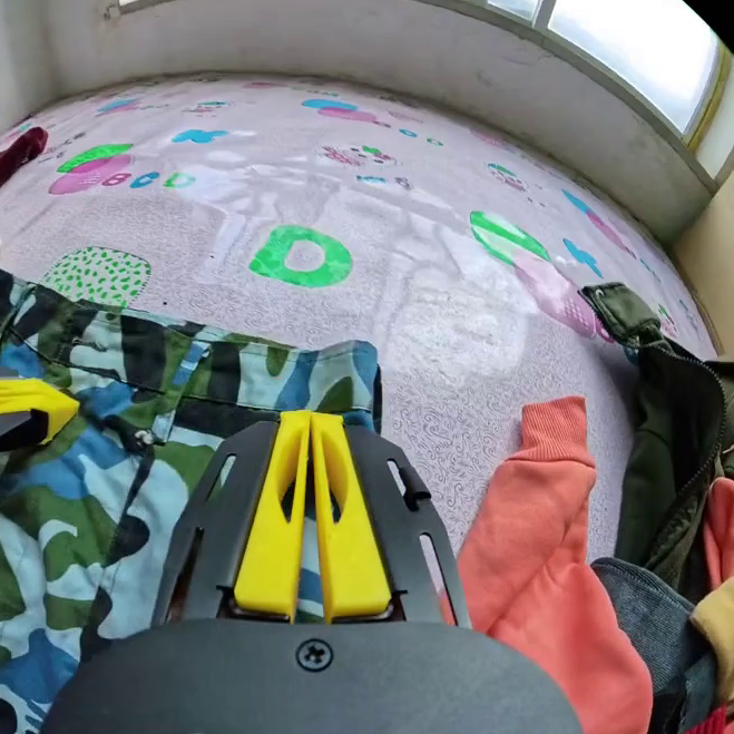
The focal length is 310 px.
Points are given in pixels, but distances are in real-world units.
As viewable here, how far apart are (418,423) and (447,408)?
0.04m

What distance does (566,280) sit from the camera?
1.683 ft

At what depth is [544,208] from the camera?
707mm

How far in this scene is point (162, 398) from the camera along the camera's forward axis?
0.692 ft

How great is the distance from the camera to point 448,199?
1.788 feet

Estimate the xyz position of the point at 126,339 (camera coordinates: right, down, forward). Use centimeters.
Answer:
(-21.1, -3.2, 22.7)

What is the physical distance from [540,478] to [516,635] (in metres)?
0.12

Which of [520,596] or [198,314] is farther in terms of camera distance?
[198,314]

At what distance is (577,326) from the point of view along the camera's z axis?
44.1cm

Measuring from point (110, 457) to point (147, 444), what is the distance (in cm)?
3.2

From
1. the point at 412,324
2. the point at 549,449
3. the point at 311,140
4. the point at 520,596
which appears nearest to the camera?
the point at 520,596

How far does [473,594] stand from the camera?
18.1 cm

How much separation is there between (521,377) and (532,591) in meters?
0.22

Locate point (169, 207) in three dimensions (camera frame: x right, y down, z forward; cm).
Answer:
(-26.5, -23.8, 36.4)

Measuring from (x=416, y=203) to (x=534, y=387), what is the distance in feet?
1.14

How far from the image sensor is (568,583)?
0.692 feet

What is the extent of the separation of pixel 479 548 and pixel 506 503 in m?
0.04

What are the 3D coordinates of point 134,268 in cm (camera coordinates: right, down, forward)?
(-25.8, -12.3, 28.9)

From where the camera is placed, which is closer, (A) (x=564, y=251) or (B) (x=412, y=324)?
(B) (x=412, y=324)

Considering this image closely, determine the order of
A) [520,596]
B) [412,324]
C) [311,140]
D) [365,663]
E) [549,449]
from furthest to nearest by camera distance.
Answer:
[311,140]
[412,324]
[549,449]
[520,596]
[365,663]

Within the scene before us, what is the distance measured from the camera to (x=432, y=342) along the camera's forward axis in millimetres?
329

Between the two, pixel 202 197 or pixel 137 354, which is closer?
pixel 137 354

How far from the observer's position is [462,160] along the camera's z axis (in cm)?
73.0
